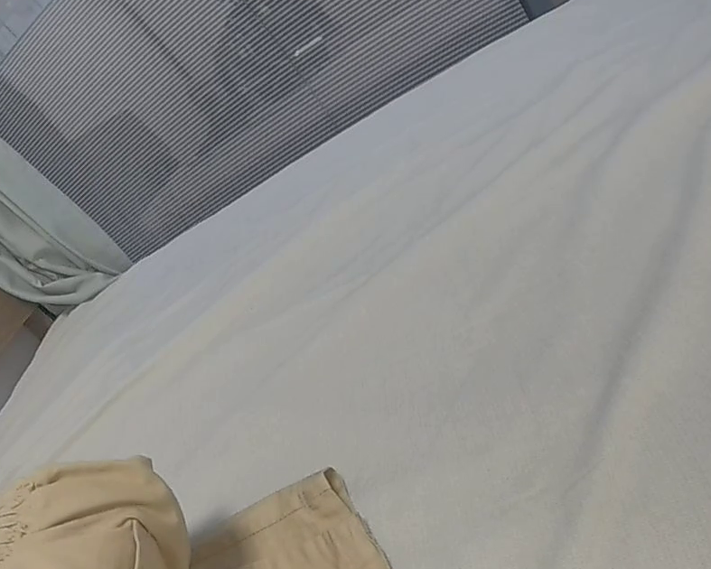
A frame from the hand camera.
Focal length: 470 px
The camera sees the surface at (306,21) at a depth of 44.8 in.
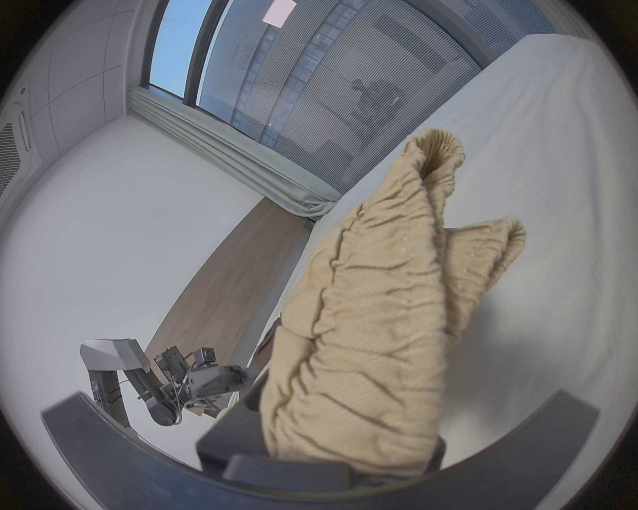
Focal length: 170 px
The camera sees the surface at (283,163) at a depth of 44.7 in.
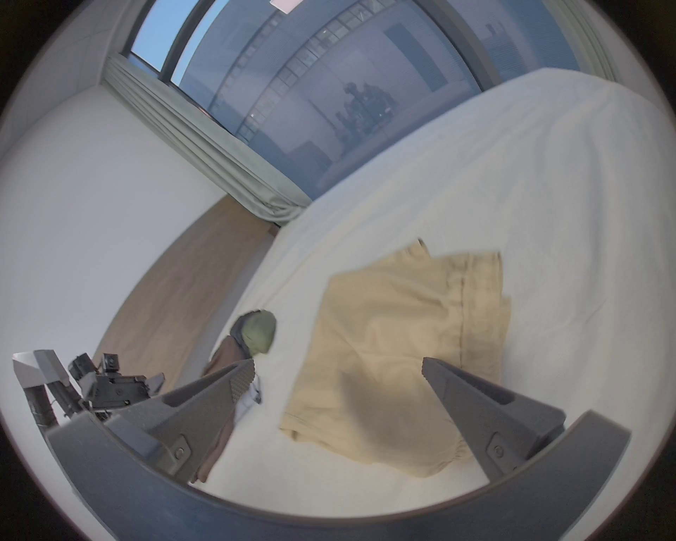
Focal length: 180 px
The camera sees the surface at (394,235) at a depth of 12.4 in.
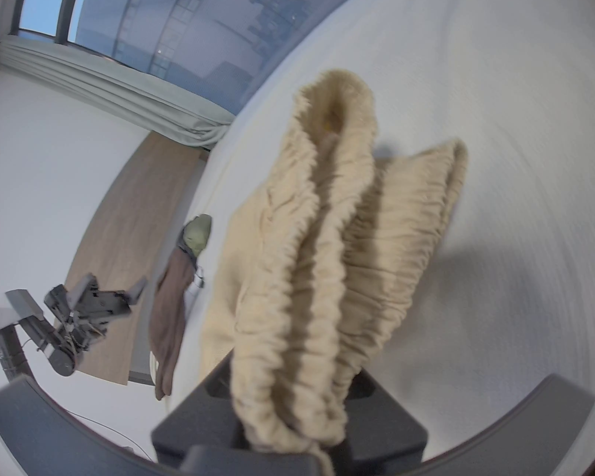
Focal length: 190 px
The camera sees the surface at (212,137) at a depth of 42.9 in.
